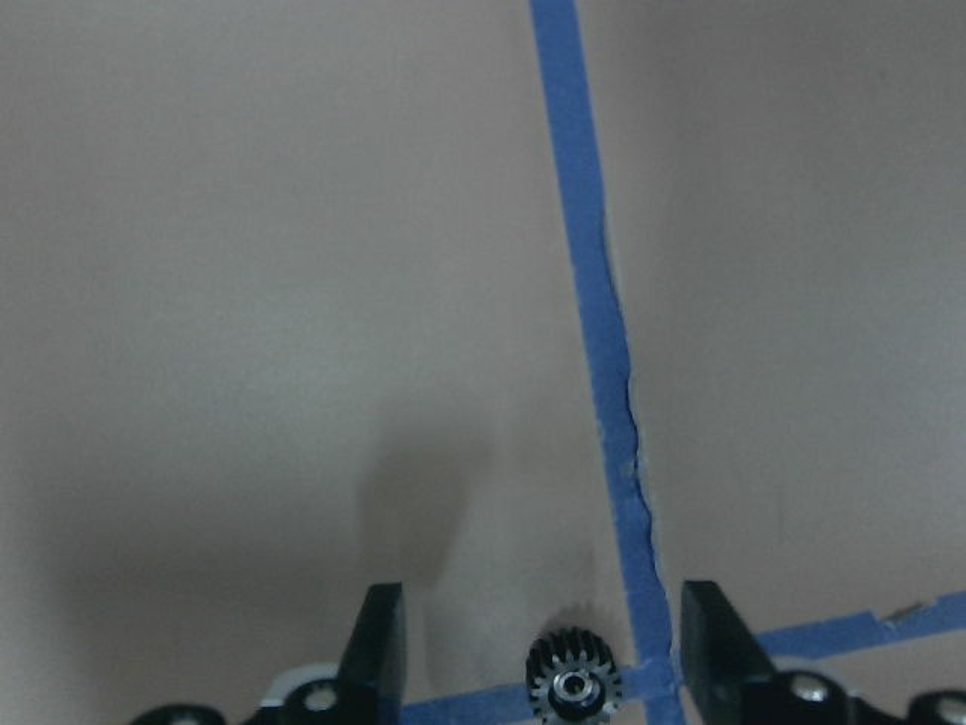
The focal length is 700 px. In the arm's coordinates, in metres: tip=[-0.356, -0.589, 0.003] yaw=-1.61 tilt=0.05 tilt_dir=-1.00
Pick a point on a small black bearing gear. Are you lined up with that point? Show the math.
Small black bearing gear: pixel (572, 681)
Spot straight below the gripper: (537, 600)
Gap right in the picture ≈ 0.008 m
Gap up in the picture ≈ -0.018 m
Picture right, in the arm's axes = (cos(yaw), sin(yaw)) = (cos(-1.61), sin(-1.61)) = (-0.039, -0.999)
Picture up, in the arm's axes = (-sin(yaw), cos(yaw)) = (0.999, -0.039)
Move = gap right · picture right + gap up · picture up = 0.008 · (-0.039, -0.999) + (-0.018) · (0.999, -0.039) = (-0.018, -0.007) m
Goal = tip + move = (-0.356, -0.589) + (-0.018, -0.007) = (-0.374, -0.596) m
Distance to move = √((-0.018)² + (-0.007)²) = 0.019 m
Lined up (within 0.02 m)? 0.019 < 0.02, so yes
